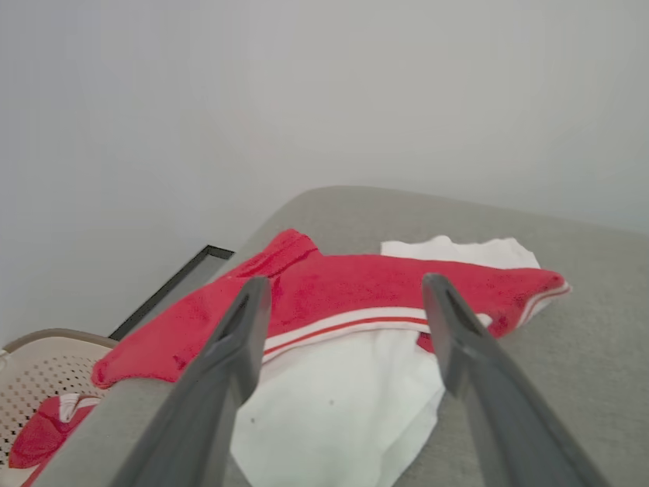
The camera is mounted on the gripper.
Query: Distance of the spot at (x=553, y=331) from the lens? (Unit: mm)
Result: 280mm
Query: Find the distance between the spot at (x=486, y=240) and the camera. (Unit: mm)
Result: 381mm
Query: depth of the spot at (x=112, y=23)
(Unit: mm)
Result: 606mm
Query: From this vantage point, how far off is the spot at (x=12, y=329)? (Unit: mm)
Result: 608mm
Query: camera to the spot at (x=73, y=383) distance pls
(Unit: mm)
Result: 643mm
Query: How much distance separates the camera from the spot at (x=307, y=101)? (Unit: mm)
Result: 603mm
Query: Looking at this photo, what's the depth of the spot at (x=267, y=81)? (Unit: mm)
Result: 609mm
